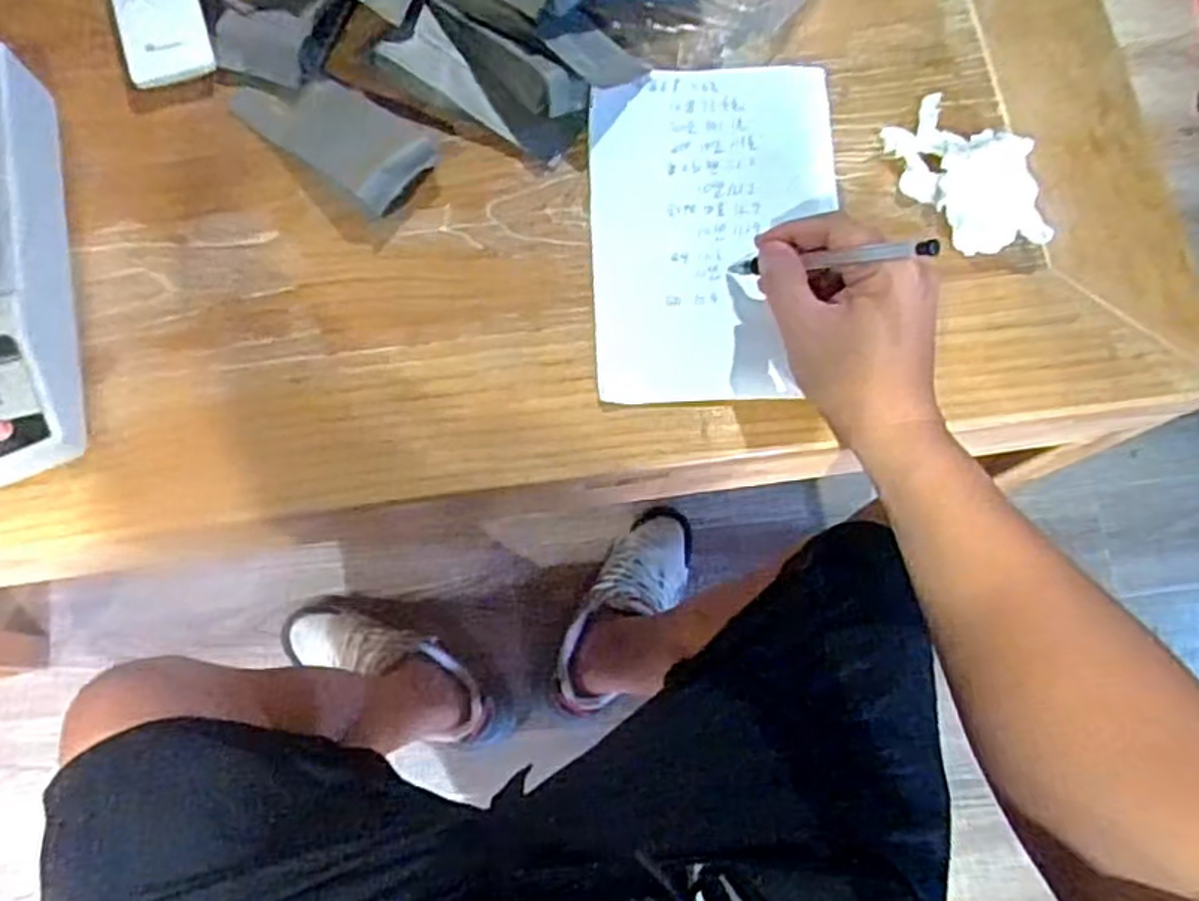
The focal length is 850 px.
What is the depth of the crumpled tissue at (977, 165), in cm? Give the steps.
Edges: (919, 107), (1051, 241)
True size: about 11.4 cm
Size in pixels = sqrt((1051 - 919)^2 + (241 - 107)^2) = 188 px
Distance = focal length * true size / size in pixels = 850 * 11.4 / 188 = 51.5 cm
